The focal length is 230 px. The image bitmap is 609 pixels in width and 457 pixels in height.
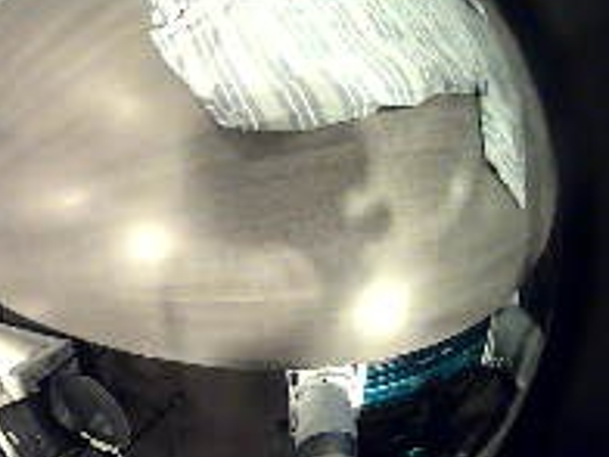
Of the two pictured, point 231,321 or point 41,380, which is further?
point 41,380

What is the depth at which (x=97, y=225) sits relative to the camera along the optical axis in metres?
0.251

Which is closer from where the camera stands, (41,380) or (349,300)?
(349,300)

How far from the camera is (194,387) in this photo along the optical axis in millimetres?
1115

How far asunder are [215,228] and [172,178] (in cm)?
8.7

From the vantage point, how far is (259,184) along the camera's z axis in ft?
0.900

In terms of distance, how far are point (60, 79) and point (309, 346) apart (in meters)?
0.606

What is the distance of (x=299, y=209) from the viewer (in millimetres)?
283

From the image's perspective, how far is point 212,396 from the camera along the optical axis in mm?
1137

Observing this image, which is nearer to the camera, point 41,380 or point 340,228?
point 340,228

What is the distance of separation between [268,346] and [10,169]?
0.631 meters

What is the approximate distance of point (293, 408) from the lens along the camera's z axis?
0.388m

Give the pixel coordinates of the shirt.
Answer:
(334, 13)

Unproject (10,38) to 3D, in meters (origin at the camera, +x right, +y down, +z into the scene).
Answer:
(-0.652, -0.581, 0.152)

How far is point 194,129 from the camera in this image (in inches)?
10.14

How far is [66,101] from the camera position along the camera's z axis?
21.9 centimetres

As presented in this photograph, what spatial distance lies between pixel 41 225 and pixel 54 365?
1268 mm

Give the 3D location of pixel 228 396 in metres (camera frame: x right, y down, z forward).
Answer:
(-0.298, 0.948, 1.146)
